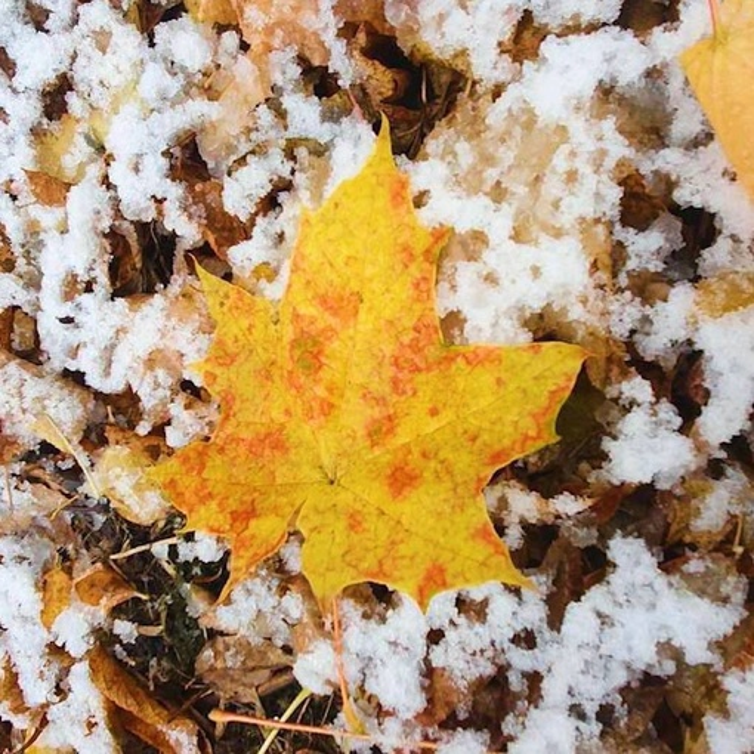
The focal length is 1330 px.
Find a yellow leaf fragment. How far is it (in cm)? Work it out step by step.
Position in the image: (361, 411)
Opposite edges: (365, 580), (383, 127)
Apparent size = sqrt((383 - 365)^2 + (580 - 127)^2) = 453 px
True size ≈ 12.0 cm
Distance = focal length * true size / apparent size = 1330 * 12.0 / 453 = 35.2 cm
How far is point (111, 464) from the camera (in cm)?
41.4
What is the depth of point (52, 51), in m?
0.418
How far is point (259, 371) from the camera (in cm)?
36.4
